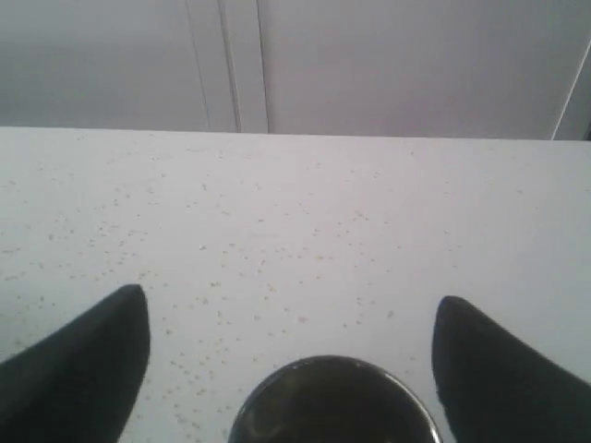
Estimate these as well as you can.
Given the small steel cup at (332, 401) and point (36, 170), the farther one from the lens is point (36, 170).
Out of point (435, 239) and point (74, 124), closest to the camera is point (435, 239).
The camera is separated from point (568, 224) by 0.318 metres.
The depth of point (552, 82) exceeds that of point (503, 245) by 0.488 metres.
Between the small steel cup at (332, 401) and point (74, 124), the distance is 0.965 metres.
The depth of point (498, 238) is 0.310 metres.
